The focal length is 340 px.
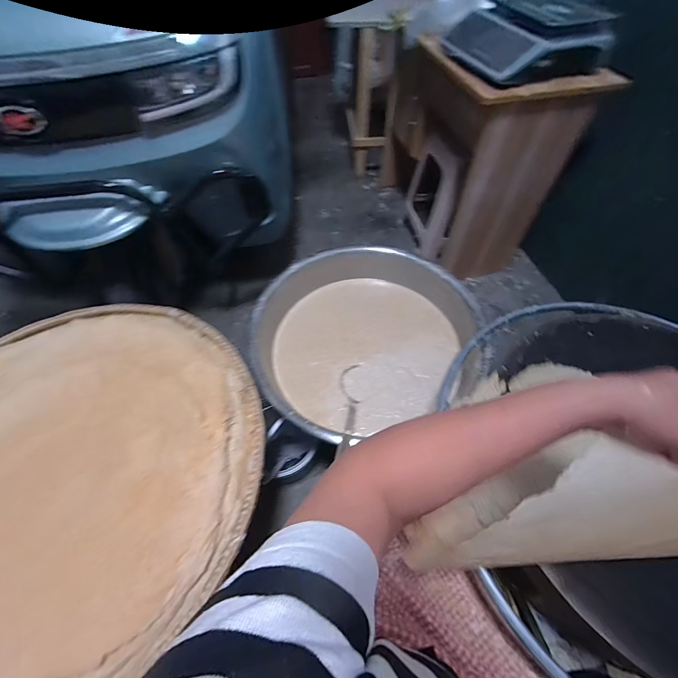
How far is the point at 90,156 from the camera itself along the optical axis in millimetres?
830

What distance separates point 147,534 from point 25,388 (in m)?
0.436

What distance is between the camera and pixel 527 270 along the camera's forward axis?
59.27 inches

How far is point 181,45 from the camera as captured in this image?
0.718m

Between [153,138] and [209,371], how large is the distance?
1.902 feet

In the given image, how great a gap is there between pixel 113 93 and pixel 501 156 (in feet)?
3.531

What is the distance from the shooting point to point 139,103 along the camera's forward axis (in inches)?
30.30

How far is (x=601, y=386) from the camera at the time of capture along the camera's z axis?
11.22 inches

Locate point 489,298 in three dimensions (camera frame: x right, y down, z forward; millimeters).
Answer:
(666, -181, 1508)

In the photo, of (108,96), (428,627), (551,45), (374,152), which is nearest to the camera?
(428,627)

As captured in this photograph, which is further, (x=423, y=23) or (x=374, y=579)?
(x=423, y=23)

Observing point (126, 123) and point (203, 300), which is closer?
point (126, 123)

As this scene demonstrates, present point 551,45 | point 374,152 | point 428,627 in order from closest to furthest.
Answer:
point 428,627, point 551,45, point 374,152

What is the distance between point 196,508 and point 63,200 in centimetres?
77.9

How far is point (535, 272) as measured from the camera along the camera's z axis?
151.1cm

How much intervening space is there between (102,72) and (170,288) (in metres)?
0.610

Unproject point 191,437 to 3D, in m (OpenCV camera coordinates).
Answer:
(-0.286, 0.192, 0.660)

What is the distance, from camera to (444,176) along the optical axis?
4.455ft

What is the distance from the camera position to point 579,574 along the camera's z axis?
17.50 inches

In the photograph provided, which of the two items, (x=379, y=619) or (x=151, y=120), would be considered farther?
(x=151, y=120)

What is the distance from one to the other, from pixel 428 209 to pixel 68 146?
4.251ft

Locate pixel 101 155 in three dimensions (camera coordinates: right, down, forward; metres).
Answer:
(-0.581, -0.449, 0.830)

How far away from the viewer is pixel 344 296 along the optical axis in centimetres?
101.5
